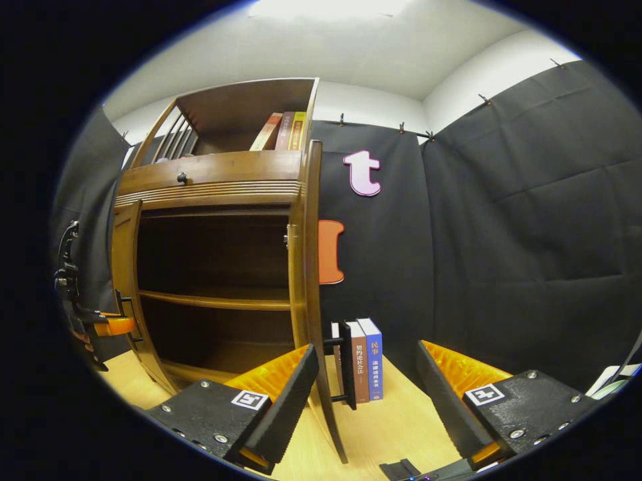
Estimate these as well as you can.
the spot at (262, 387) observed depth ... 3 in.
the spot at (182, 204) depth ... 17 in.
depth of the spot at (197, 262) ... 31 in.
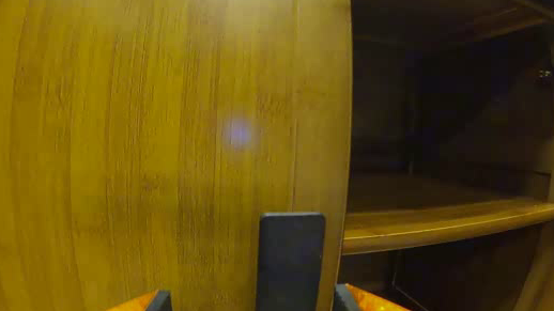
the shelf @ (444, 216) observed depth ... 10 in.
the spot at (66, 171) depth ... 6 in.
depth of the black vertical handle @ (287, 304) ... 6 in.
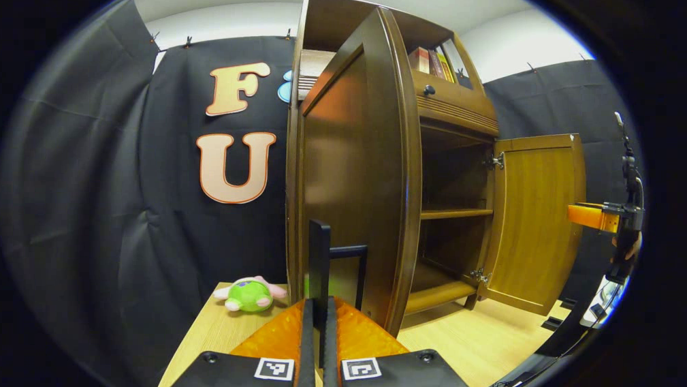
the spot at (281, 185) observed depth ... 32 in.
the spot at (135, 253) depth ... 19 in.
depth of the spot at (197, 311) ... 28 in.
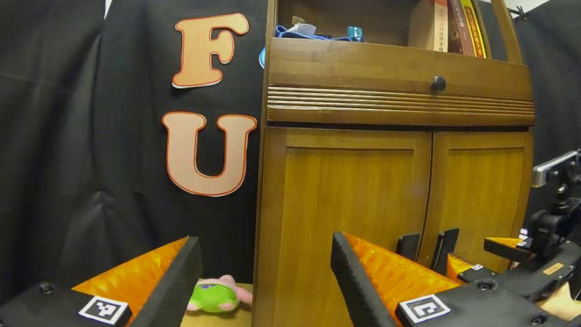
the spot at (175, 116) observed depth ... 34 in.
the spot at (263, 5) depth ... 35 in.
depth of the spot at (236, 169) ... 35 in.
